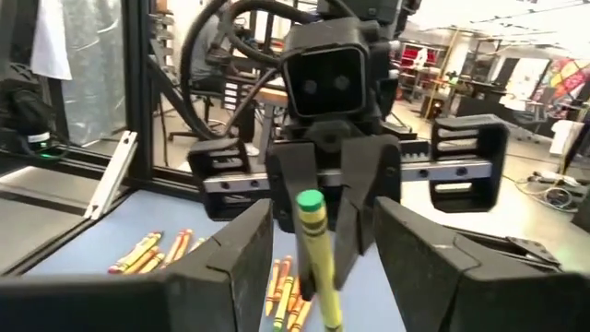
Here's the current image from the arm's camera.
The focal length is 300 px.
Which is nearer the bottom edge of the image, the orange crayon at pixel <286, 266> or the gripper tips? The orange crayon at pixel <286, 266>.
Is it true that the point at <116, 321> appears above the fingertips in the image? No.
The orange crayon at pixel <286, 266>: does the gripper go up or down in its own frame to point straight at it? Down.
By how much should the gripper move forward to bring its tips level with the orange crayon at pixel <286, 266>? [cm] 23.7 cm.
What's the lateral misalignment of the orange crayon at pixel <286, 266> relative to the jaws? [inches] Left 0.8 in.
